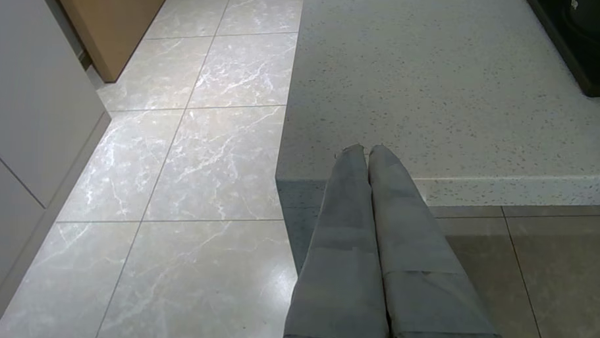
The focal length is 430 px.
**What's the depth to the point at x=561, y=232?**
About 131 cm

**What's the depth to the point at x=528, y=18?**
About 54 cm

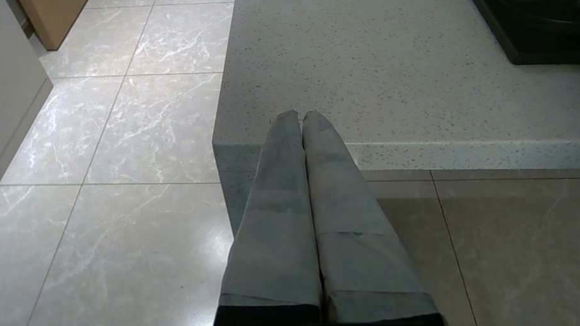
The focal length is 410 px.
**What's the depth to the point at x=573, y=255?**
About 129 cm

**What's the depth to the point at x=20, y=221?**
About 135 cm

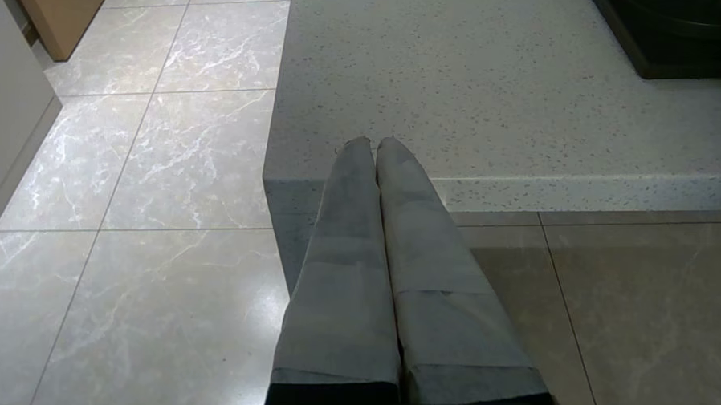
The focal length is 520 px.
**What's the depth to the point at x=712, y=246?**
About 141 cm

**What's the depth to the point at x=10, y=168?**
About 154 cm

